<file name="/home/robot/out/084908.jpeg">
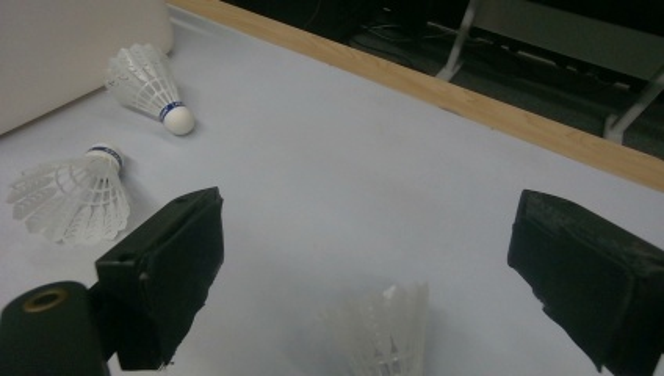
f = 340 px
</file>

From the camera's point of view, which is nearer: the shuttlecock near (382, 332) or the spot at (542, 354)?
shuttlecock near (382, 332)

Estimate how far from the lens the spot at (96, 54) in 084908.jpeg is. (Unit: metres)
0.313

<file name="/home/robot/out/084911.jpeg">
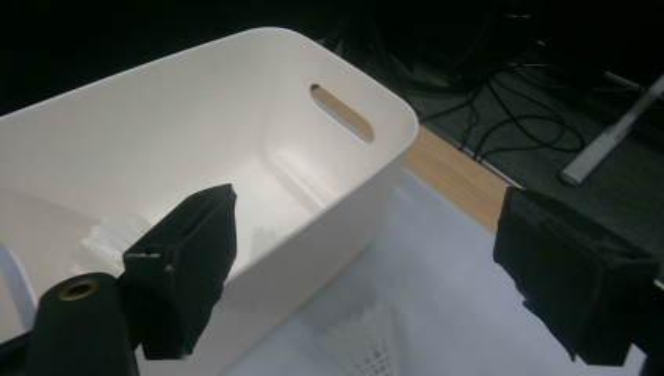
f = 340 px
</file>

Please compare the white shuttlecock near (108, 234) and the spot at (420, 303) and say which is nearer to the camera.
white shuttlecock near (108, 234)

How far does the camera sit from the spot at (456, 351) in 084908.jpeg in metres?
0.209

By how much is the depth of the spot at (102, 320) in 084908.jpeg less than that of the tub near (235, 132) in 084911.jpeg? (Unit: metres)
0.288

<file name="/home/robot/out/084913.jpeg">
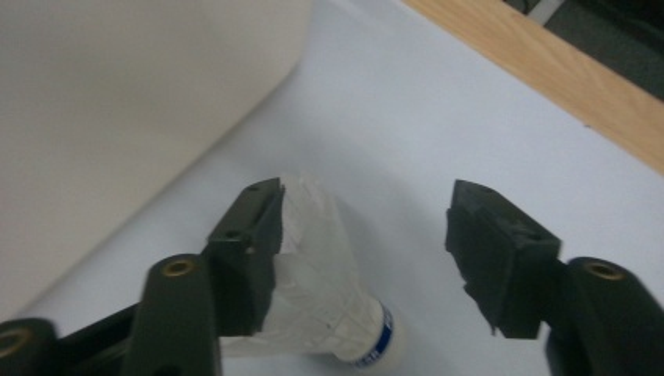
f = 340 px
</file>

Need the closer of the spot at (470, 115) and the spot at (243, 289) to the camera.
spot at (243, 289)

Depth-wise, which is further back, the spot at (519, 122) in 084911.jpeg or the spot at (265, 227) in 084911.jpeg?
spot at (519, 122) in 084911.jpeg

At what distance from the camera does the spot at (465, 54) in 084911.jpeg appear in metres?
1.310

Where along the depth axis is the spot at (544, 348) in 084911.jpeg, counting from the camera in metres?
0.285

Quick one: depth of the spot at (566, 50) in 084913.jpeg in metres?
0.273

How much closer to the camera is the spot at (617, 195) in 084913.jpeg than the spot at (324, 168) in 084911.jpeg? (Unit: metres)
0.162

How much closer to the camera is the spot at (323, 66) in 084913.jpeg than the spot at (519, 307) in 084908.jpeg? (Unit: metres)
0.033

